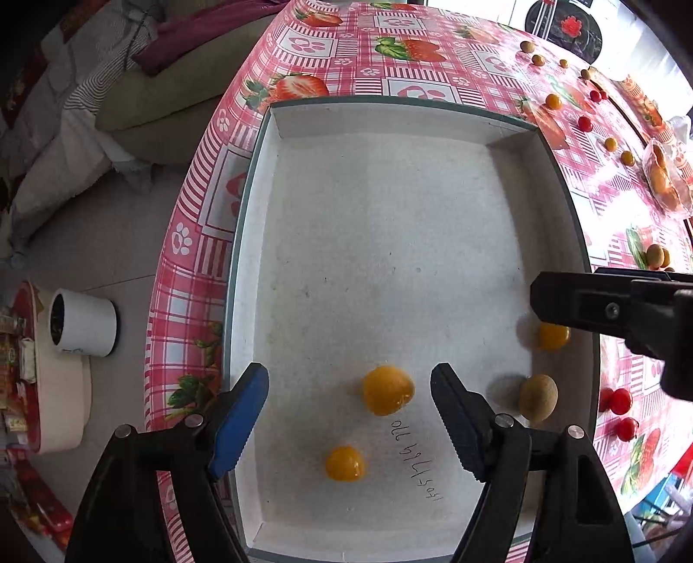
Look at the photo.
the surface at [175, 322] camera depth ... 0.125 m.
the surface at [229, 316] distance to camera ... 0.120 m.
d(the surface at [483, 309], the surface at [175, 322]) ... 0.177 m.
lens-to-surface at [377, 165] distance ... 0.170 m.
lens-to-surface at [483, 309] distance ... 0.145 m.
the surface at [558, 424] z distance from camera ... 0.124 m.
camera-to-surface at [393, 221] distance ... 0.160 m.
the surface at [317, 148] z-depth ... 0.175 m.
